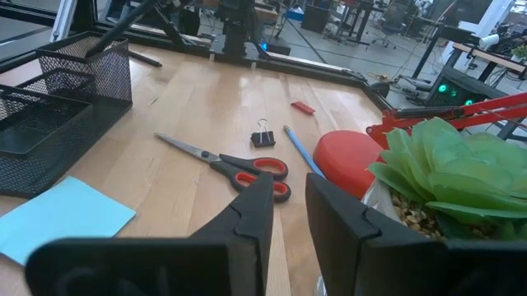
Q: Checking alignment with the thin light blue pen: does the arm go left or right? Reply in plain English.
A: Hmm, right.
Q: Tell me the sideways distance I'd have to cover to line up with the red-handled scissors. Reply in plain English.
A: 0.038 m left, approximately.
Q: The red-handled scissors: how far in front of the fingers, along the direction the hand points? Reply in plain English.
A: Still 0.196 m.
